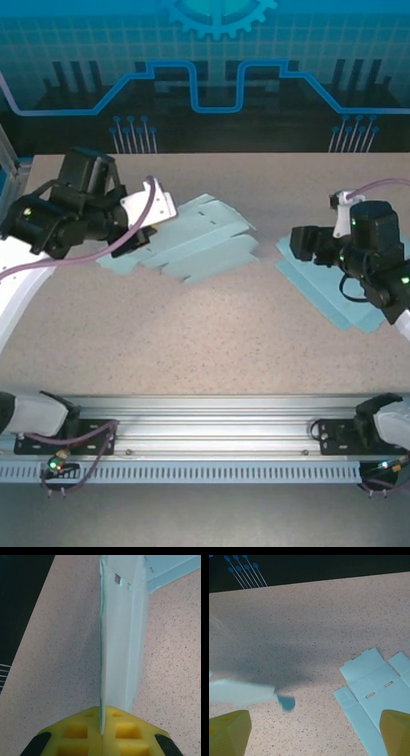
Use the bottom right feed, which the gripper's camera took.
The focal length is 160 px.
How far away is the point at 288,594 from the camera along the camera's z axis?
576 mm

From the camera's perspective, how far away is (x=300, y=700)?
37.5cm

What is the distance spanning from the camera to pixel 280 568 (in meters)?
0.559

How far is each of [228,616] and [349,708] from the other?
1.754 ft

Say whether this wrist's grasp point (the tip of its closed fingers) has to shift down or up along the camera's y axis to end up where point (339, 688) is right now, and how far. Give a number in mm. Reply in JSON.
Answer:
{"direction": "down", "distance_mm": 38}

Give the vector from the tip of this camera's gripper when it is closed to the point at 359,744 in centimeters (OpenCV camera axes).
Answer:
(8.9, 13.0, 20.7)

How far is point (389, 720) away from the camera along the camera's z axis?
8.1cm

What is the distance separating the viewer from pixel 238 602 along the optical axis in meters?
0.636

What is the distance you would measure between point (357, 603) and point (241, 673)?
1.262 ft

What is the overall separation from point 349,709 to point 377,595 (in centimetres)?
32.8

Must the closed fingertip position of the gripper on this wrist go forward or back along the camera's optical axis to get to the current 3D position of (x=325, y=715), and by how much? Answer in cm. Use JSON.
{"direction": "forward", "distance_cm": 25.0}

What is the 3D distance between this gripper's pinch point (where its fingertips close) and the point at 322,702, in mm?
276

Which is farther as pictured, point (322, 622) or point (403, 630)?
point (322, 622)

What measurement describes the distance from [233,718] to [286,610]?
0.492 m

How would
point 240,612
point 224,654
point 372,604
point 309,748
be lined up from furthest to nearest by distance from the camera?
1. point 240,612
2. point 224,654
3. point 372,604
4. point 309,748

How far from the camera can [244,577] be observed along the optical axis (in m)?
0.625

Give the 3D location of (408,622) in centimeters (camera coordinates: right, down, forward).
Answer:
(24.1, -8.1, 39.3)

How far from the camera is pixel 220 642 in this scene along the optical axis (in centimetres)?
55.4

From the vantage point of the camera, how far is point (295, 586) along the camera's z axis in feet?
1.923

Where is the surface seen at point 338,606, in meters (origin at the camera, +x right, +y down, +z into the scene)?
(0.085, -0.144, 0.482)

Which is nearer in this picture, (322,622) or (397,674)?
(397,674)

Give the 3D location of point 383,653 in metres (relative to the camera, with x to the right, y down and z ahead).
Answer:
(0.170, -0.003, 0.372)

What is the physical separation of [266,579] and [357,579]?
326 mm

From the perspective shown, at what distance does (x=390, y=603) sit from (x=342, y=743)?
1.202ft

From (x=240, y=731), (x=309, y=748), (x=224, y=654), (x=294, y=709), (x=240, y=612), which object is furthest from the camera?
(x=240, y=612)

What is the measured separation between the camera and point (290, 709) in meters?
0.368

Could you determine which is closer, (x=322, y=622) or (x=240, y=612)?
(x=322, y=622)
